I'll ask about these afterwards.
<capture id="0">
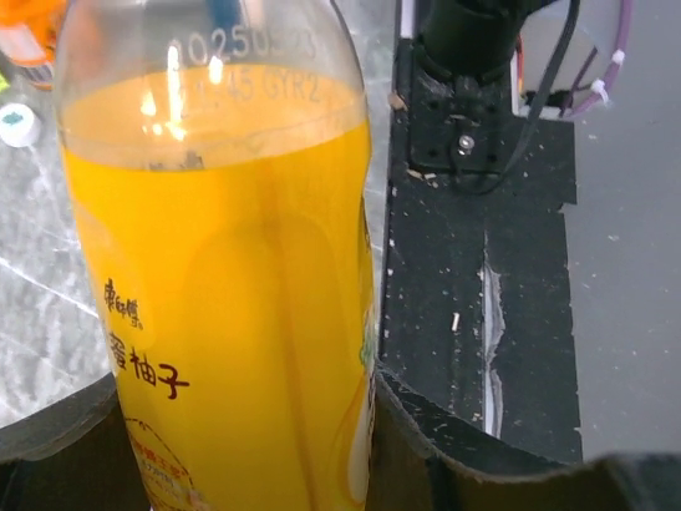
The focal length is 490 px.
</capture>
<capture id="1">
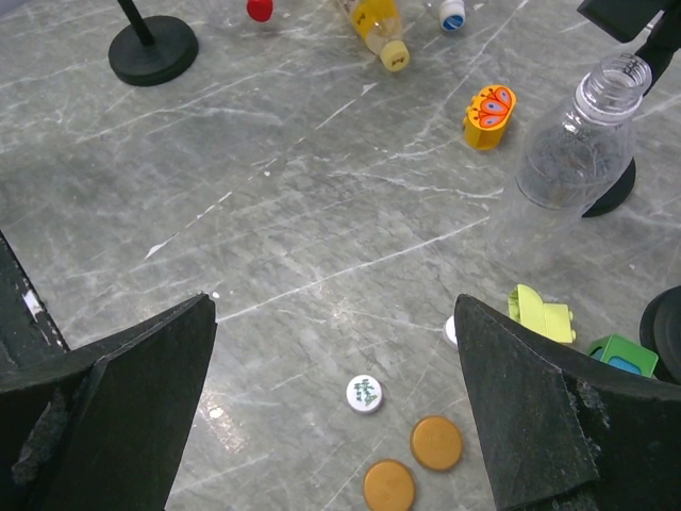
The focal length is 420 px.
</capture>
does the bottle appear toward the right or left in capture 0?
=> left
